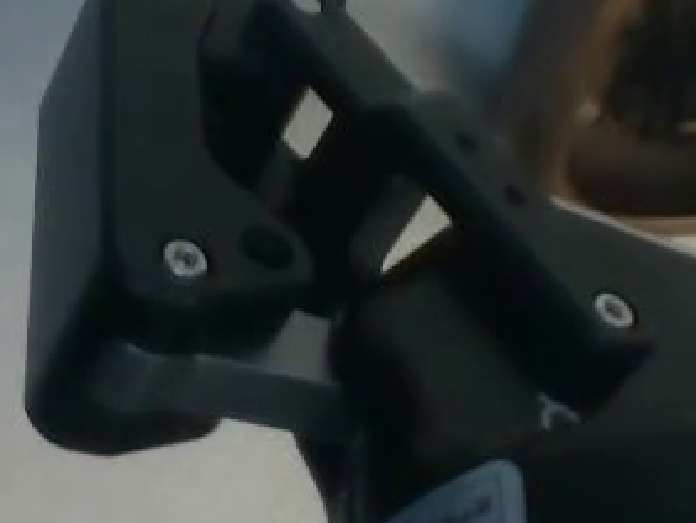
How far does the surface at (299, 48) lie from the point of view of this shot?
About 18.4 cm
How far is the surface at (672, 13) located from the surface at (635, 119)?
About 2.4 cm
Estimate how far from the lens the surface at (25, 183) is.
About 27.8 cm
